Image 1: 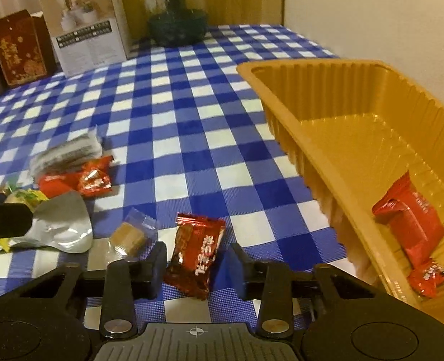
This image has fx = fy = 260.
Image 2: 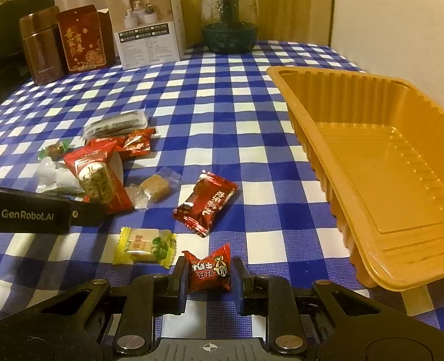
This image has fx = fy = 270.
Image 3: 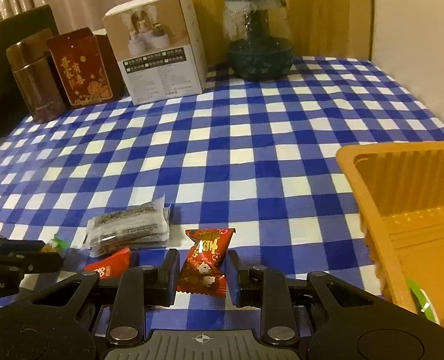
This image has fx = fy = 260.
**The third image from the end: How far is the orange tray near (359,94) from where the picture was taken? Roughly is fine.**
roughly 0.28 metres

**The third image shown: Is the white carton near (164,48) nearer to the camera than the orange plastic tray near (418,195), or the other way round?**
the orange plastic tray

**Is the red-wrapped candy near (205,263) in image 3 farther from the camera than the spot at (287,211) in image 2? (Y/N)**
N

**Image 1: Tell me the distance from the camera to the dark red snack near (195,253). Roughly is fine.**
roughly 0.16 metres

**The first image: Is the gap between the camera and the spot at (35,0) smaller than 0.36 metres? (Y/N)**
N

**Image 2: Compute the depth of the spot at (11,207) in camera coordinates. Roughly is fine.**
roughly 0.10 metres

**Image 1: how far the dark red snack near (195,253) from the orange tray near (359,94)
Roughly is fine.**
roughly 0.27 metres

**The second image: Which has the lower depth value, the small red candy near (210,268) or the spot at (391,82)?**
the small red candy near (210,268)

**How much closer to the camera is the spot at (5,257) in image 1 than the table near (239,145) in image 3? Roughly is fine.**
0.16 metres

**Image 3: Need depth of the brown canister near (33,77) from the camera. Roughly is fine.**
roughly 0.41 metres

